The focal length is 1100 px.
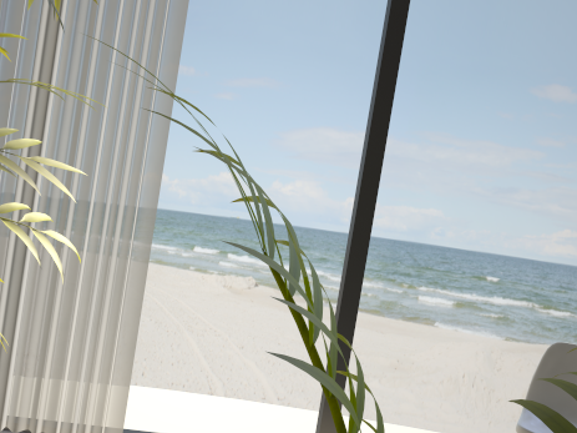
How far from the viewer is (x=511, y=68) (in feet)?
48.4

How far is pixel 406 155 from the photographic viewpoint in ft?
48.8

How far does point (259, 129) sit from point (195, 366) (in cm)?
331

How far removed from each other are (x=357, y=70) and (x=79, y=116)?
35.9 feet

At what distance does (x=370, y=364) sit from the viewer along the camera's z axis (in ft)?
49.4

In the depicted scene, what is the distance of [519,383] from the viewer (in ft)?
49.3

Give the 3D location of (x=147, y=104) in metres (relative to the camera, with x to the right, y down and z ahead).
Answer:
(-0.53, -0.42, 4.11)

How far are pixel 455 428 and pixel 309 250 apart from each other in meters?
3.11

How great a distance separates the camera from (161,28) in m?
4.07

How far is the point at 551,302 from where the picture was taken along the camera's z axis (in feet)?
48.9

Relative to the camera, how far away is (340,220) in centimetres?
1491

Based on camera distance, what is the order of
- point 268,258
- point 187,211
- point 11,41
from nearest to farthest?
point 268,258 → point 11,41 → point 187,211

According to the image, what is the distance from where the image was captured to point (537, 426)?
4.15 metres

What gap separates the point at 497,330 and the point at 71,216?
11558 mm

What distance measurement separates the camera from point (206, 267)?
14771 mm

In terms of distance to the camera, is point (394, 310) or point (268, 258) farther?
point (394, 310)

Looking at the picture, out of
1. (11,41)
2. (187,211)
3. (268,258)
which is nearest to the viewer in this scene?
(268,258)

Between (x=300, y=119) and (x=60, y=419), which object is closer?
(x=60, y=419)

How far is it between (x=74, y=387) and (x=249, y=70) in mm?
10764

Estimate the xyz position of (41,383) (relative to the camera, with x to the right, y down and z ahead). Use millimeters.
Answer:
(-931, 630, 4111)

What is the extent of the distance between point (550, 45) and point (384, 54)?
10.9 metres

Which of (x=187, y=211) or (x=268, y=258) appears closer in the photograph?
(x=268, y=258)

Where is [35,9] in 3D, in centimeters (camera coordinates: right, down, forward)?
(-93, -76, 399)
